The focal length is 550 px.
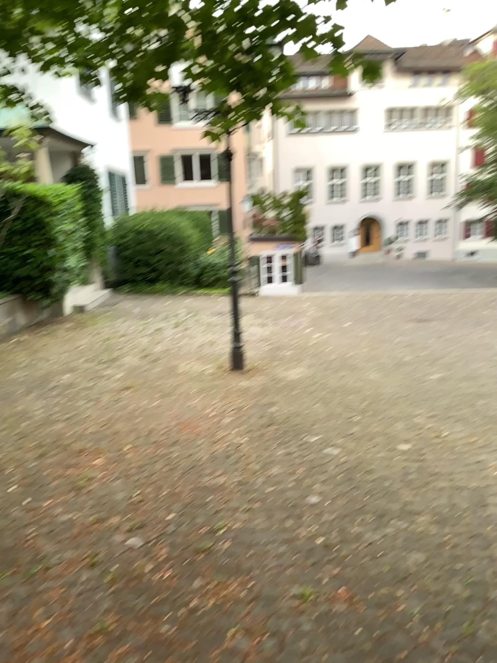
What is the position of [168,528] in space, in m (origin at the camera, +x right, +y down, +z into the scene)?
(-0.44, 1.08, 2.99)

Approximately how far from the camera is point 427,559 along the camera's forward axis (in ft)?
8.63

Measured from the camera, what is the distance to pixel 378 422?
4648 millimetres

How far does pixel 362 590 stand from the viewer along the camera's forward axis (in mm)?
2412

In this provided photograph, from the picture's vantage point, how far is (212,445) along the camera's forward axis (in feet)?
13.8

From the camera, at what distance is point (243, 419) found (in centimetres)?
481

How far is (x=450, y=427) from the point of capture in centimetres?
447

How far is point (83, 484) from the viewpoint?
11.7 feet

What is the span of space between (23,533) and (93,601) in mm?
806

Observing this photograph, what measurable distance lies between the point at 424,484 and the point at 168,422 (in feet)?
7.35

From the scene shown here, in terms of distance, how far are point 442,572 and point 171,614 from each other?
1234 mm

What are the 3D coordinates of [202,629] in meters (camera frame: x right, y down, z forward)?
(-0.19, 1.19, 2.19)

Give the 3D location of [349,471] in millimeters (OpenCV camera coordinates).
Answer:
(666, 945, 3678)

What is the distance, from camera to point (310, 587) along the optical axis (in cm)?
244

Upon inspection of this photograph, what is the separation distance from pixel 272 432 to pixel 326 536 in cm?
163

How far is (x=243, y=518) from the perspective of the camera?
3086mm

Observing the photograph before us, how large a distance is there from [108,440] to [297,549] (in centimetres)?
211
